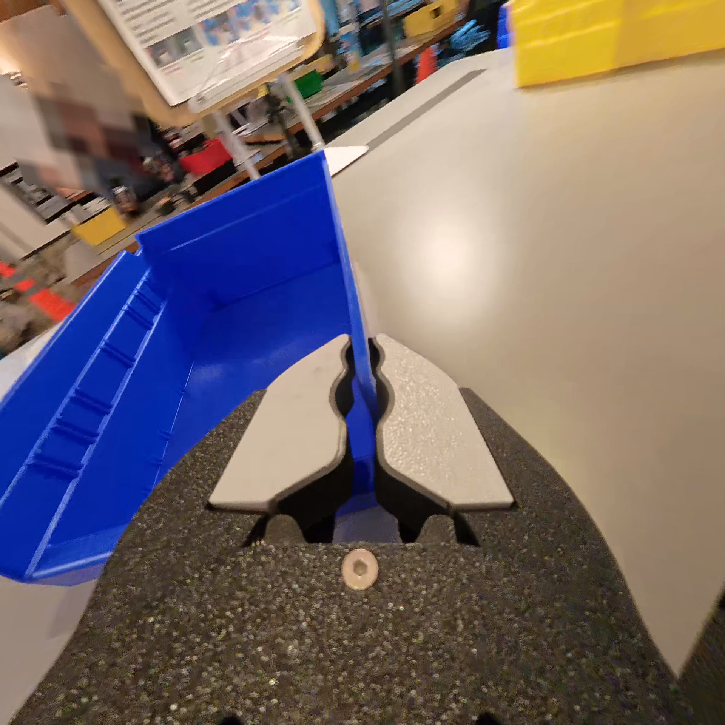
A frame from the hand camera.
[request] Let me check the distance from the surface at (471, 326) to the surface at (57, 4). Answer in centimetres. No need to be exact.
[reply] ~828 cm
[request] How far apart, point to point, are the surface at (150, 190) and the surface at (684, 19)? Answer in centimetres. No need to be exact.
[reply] ~223 cm
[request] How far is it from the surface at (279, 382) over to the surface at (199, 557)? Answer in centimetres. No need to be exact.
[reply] ~5 cm
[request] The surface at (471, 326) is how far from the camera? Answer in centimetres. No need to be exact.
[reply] ~23 cm
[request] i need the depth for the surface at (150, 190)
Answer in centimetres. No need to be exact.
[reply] ~178 cm
